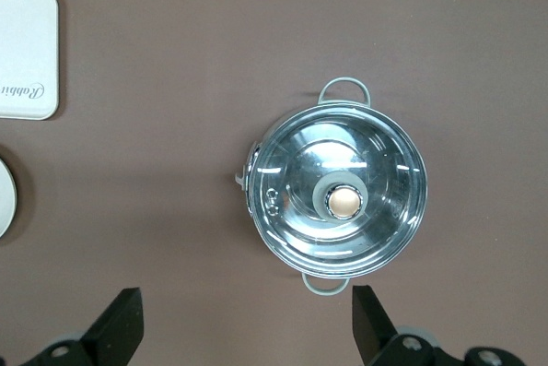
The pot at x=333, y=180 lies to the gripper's right.
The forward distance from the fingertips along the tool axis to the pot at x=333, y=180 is 0.280 m.
